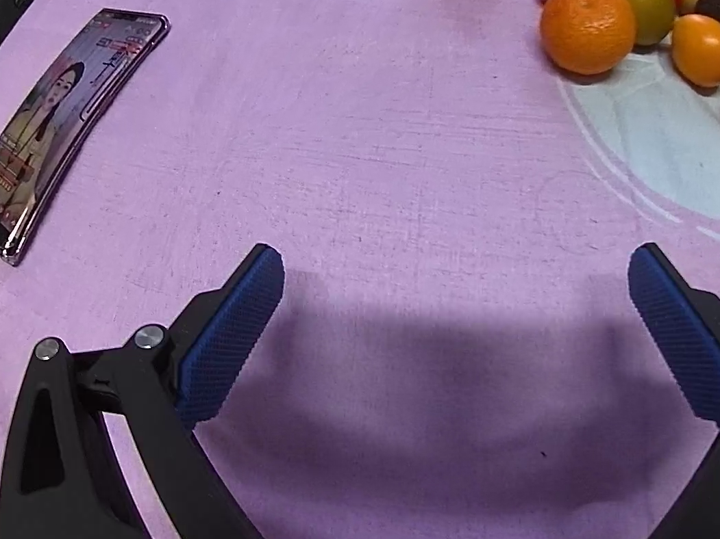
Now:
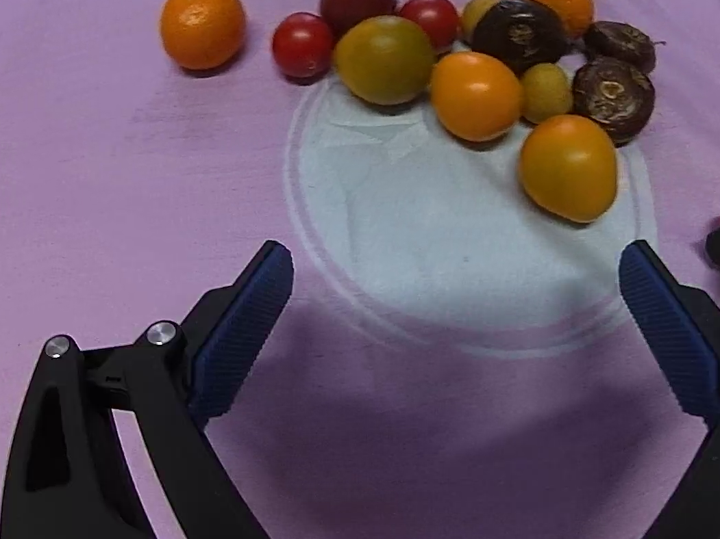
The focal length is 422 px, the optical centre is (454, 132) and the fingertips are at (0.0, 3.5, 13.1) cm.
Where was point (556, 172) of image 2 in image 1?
out of view
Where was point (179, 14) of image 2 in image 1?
out of view
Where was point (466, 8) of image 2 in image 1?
out of view
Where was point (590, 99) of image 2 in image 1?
out of view
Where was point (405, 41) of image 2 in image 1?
out of view
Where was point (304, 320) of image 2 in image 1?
[584, 190]
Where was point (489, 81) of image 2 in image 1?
[719, 38]
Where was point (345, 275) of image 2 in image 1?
[618, 159]
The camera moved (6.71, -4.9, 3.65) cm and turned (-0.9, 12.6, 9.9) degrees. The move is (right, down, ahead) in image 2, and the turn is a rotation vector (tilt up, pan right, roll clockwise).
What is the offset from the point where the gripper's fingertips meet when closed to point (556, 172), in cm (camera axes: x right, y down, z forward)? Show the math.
Match in image 1: out of view, so can't triangulate
Depth by eye ≈ 14.6 cm
Right of the camera = (x − centre x) × depth / focal length = (556 − 454) × 14.6 / 422 = 3.5 cm
Down from the camera = (y − centre y) × depth / focal length = (172 − 132) × 14.6 / 422 = 1.4 cm
From the fingertips = (right, down, depth) − fingertips = (3.5, 1.4, 14.6) − (0.0, 3.5, 13.1) = (3.5, -2.1, 1.5) cm
Is that point where the fingertips would close? no
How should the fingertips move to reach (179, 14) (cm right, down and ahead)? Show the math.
Match in image 1: out of view, so can't triangulate
Depth by eye ≈ 15.8 cm
Right of the camera ≈ -12.6 cm
Down from the camera ≈ -5.4 cm
From the fingertips = (right, down, depth) − fingertips = (-12.6, -5.4, 15.8) − (0.0, 3.5, 13.1) = (-12.6, -8.9, 2.7) cm
Is that point where the fingertips would close? no
